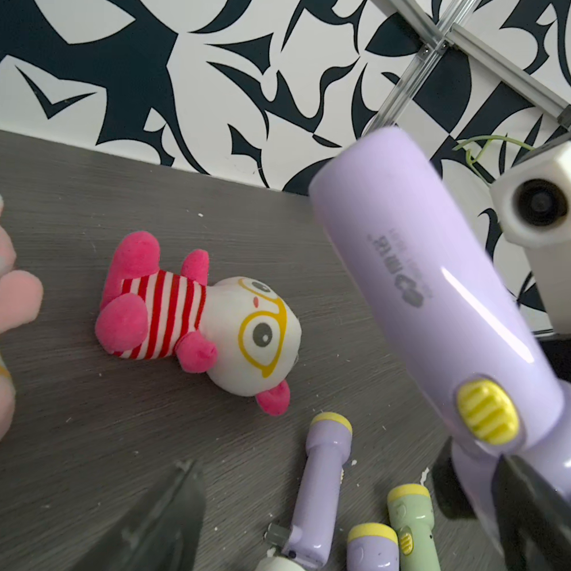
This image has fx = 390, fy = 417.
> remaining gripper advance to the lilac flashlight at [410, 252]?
2.6 centimeters
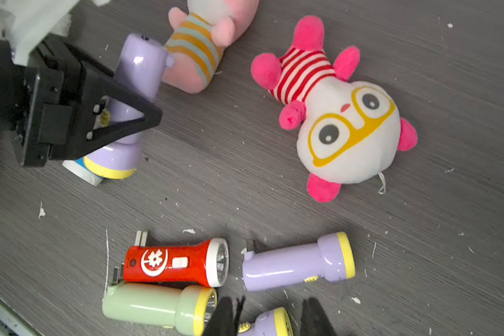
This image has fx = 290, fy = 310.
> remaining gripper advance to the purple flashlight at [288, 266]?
16.2 centimeters
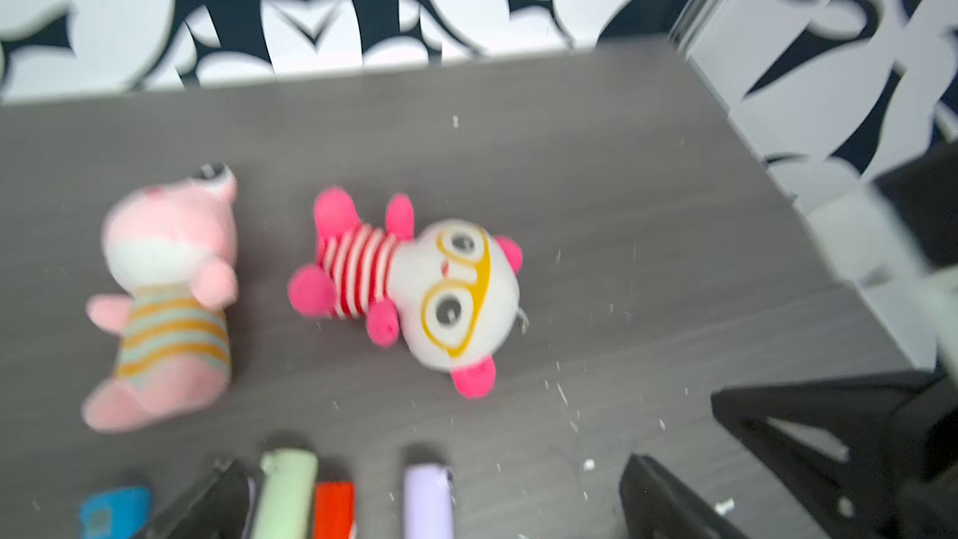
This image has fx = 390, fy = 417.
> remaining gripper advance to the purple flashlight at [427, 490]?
12.3 centimeters
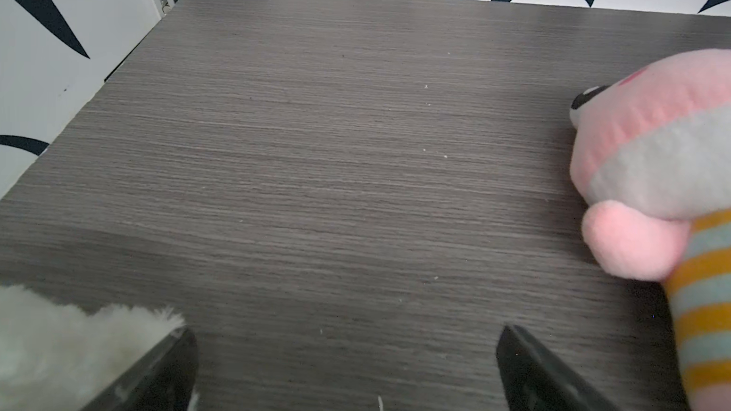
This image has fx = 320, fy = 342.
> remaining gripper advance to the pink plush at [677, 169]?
5.3 centimeters
